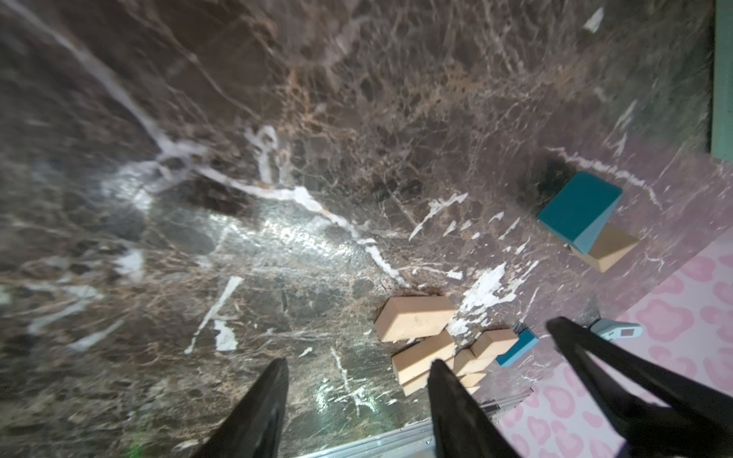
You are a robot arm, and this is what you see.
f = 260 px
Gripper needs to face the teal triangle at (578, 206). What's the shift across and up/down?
right by 15.2 cm, up by 2.2 cm
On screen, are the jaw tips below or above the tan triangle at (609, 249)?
below
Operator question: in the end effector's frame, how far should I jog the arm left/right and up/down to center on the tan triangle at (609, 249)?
right by 21.9 cm, down by 2.8 cm
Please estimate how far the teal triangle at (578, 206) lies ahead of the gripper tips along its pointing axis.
10.2 cm
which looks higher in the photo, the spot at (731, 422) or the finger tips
the finger tips
